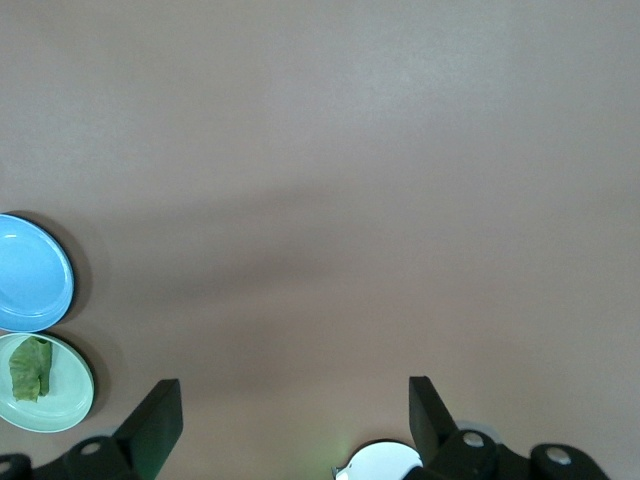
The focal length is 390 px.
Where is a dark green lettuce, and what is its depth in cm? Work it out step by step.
Location: (31, 368)
Endpoints: (26, 401), (32, 336)
Span in pixels = sqrt((32 - 26)**2 + (401 - 336)**2) = 65 px
True span ~ 10.9 cm
Distance = focal length * true span / span in pixels = 390 * 10.9 / 65 = 65.4 cm
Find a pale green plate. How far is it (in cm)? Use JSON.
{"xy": [64, 395], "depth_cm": 67.8}
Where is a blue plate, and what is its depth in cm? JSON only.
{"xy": [31, 273], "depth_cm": 61.6}
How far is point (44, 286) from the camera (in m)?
0.62
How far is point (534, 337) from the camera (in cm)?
62.5
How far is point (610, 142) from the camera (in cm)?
53.5
